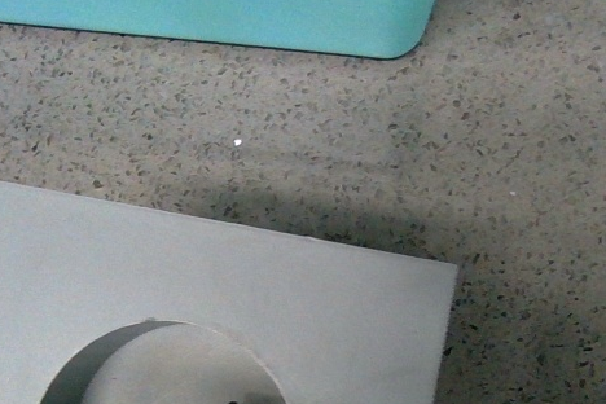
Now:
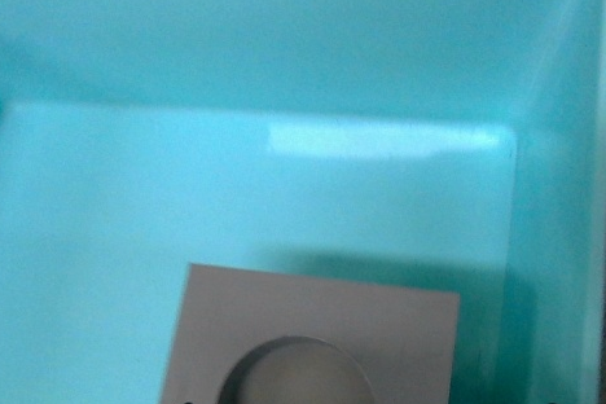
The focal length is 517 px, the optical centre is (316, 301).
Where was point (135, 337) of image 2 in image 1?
out of view
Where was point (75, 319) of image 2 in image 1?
out of view
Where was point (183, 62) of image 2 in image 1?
out of view
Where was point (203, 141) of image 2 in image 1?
out of view
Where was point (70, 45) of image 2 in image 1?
out of view
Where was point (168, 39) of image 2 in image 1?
out of view
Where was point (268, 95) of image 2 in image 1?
out of view
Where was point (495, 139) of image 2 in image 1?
out of view
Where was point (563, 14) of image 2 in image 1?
out of view
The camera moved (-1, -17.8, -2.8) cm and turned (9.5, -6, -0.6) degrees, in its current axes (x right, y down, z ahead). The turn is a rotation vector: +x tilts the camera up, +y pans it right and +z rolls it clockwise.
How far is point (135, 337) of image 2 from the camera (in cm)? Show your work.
In image 1: out of view, so can't triangulate
Depth by eye ≈ 26.0 cm
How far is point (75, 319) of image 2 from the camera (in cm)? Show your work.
In image 1: out of view, so can't triangulate
Depth by eye ≈ 26.9 cm
